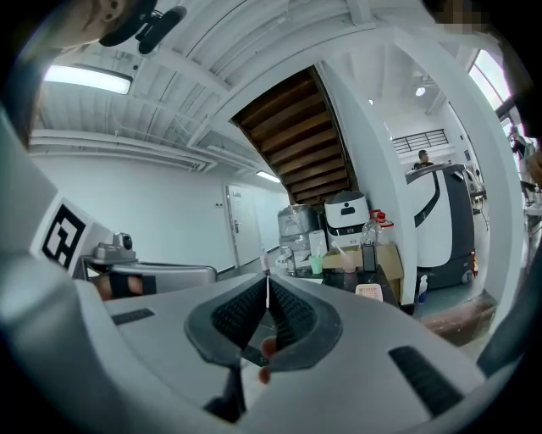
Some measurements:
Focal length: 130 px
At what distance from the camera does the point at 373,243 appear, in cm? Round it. about 49 centimetres
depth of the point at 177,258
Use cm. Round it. about 183 centimetres
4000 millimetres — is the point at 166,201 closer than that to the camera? yes
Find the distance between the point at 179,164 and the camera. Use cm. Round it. about 204 centimetres
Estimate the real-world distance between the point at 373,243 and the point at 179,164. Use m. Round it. about 2.90 metres
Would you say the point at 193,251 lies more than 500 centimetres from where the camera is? no
